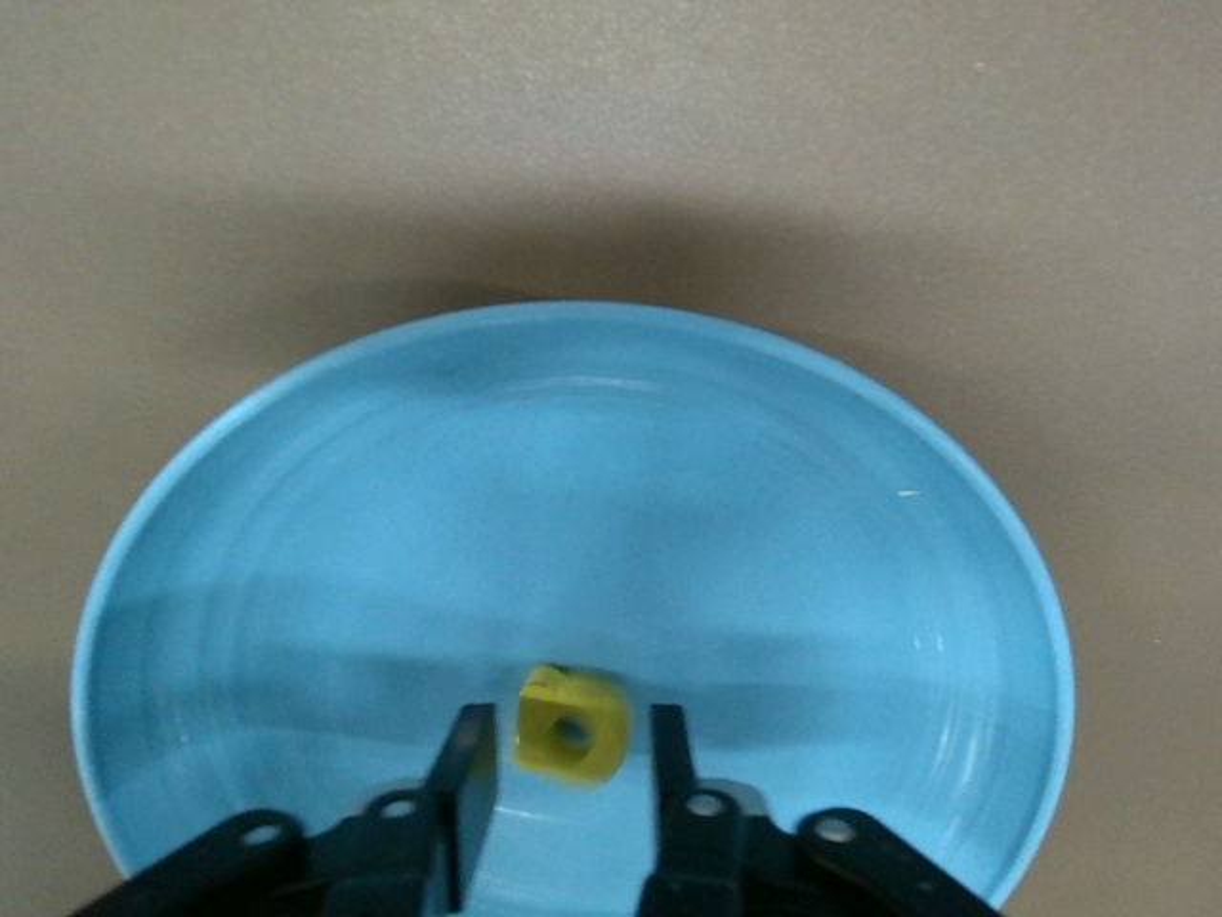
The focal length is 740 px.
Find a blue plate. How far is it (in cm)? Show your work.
Location: (382, 497)
Edge pixels: (84, 610), (1060, 610)
Span in pixels = 1060 - 84 = 976 px
Actual span: about 17.8 cm
Depth = focal length * actual span / span in pixels = 740 * 17.8 / 976 = 13.5 cm
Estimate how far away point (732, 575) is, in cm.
15.3
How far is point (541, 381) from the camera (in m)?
0.13
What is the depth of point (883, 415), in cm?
12.4
